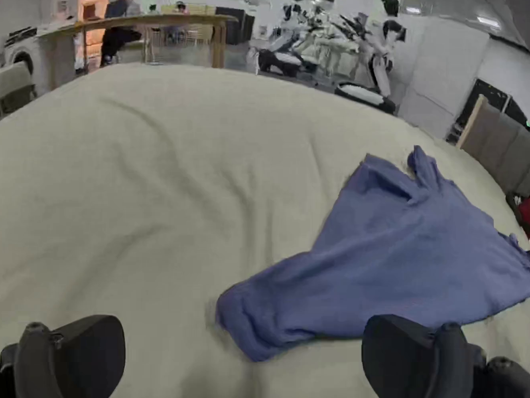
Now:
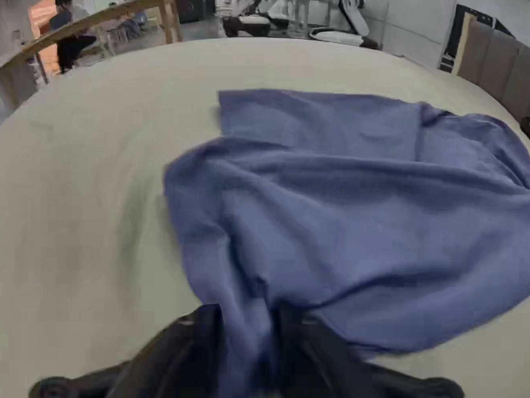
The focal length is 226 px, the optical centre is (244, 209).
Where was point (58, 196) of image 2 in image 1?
[182, 180]
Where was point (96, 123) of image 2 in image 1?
[194, 125]
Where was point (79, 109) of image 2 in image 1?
[163, 104]
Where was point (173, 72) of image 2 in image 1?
[249, 101]
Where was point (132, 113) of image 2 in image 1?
[230, 129]
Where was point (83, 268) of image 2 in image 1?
[236, 244]
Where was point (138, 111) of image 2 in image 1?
[236, 129]
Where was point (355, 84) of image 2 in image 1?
[389, 153]
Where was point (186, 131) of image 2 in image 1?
[288, 162]
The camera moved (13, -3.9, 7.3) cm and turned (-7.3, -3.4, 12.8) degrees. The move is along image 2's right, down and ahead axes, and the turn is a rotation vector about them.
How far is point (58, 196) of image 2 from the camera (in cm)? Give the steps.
In image 1: (182, 180)
Lens distortion: too large to triangulate
Depth ≈ 18.9 cm
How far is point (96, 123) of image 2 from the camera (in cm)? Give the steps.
In image 1: (194, 125)
Lens distortion: too large to triangulate
Depth ≈ 29.0 cm
